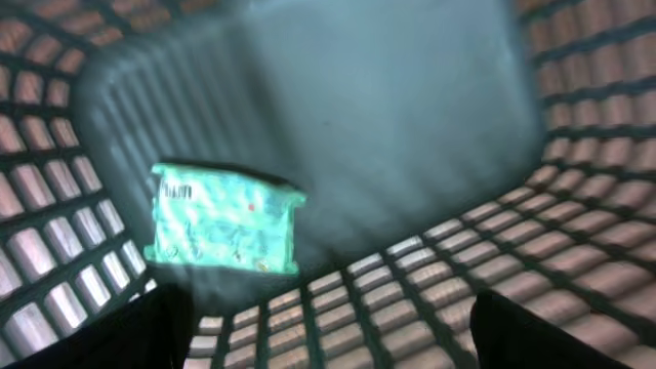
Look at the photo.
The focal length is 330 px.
Question: Find the distance between the flat packet and the camera. Give it in mm.
Answer: Around 258mm.

Question: How far to the left or right of where the gripper is pointing is the flat packet? Give it in mm.
Answer: 79mm left.

